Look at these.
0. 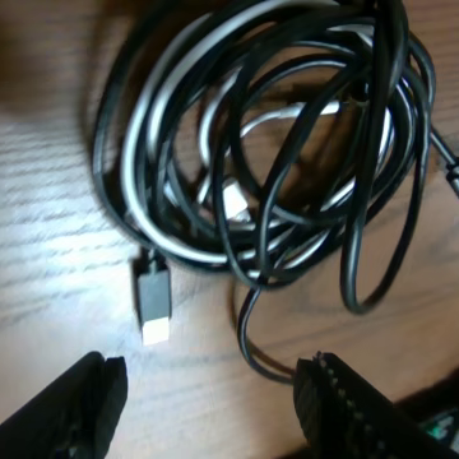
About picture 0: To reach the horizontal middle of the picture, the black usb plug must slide right.
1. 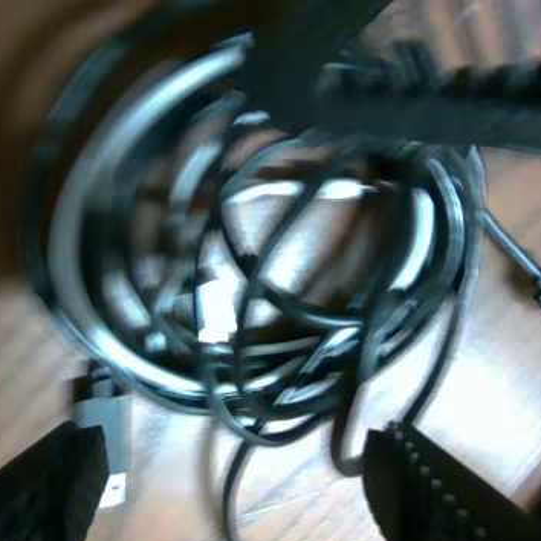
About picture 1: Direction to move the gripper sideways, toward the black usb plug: left.
